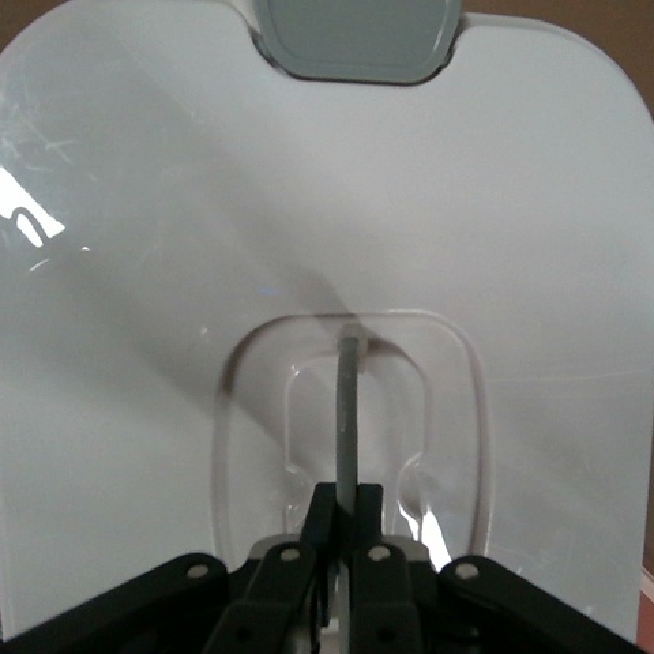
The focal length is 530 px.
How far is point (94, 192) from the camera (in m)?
0.161
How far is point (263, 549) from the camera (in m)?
0.125
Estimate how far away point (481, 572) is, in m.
0.109
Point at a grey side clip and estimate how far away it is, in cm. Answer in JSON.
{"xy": [378, 41], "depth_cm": 15.9}
